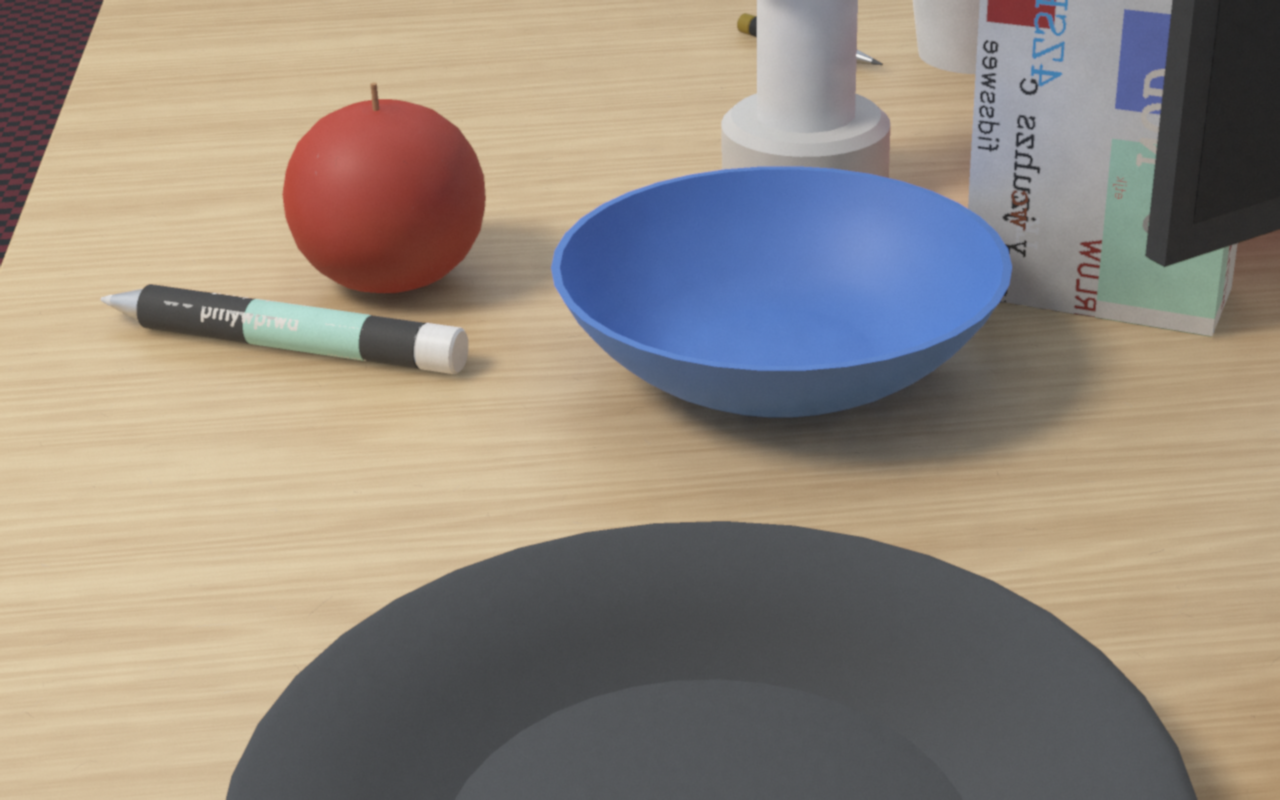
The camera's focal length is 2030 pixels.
Question: For this image, determine the depth of the bowl near column 781, row 285.
Options: 61.4 in | 29.9 in | 7.1 in | 14.6 in
Answer: 29.9 in

Question: The marker near column 296, row 327 — depth?
Options: 28.7 in | 43.4 in
Answer: 28.7 in

Question: How far into the scene is point column 838, row 348, counting from the camera?
Options: 28.4 in | 19.6 in
Answer: 28.4 in

Question: Tell me the distance from the viewpoint to point column 242, row 772.
Options: 9.4 in | 28.8 in | 13.6 in | 19.8 in
Answer: 19.8 in

